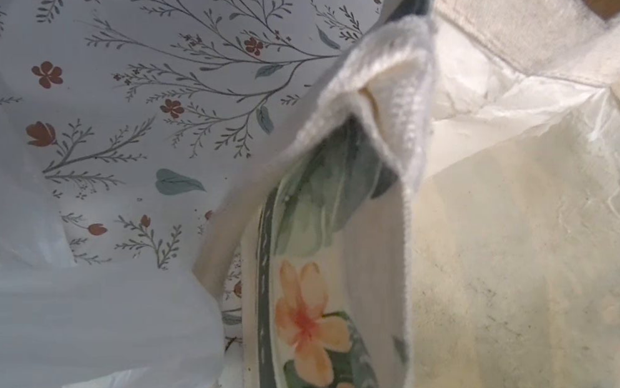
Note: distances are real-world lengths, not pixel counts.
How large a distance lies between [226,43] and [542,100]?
0.270 metres

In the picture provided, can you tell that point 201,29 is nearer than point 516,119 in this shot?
No

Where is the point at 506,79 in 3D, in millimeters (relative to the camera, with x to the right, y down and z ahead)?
(76, -41, 155)

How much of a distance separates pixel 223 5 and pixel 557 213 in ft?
1.014

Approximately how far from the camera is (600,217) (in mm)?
185

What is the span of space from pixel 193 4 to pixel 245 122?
0.099 m

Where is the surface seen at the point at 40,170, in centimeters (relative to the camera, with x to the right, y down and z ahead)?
(-16.3, -1.1, 29.3)

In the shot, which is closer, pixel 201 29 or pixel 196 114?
pixel 196 114

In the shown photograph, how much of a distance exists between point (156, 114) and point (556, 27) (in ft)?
0.892

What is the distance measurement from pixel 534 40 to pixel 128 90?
27.7 centimetres

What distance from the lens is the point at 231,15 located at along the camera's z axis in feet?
1.252

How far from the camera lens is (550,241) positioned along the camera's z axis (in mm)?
197

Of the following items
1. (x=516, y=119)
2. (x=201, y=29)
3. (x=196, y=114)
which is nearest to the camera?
(x=516, y=119)

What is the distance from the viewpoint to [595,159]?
182 millimetres

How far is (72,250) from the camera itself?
28.3cm

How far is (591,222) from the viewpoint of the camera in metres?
0.188

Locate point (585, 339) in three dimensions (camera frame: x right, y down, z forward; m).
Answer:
(0.141, 0.069, 0.190)

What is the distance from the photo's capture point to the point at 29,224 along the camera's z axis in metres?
0.278

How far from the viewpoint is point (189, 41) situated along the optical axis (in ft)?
1.181

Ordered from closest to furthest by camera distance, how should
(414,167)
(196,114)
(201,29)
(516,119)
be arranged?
(414,167)
(516,119)
(196,114)
(201,29)

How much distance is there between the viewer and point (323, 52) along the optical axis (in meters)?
0.407
